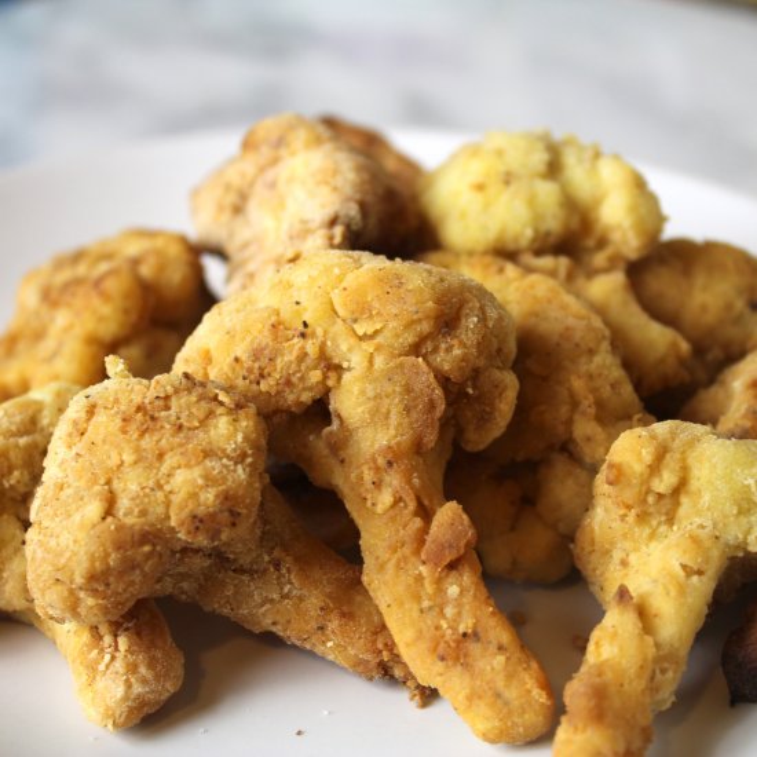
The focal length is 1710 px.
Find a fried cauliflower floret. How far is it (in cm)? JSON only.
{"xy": [390, 449], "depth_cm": 21.9}
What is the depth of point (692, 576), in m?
0.21
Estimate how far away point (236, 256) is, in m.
0.27
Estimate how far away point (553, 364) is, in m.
0.24
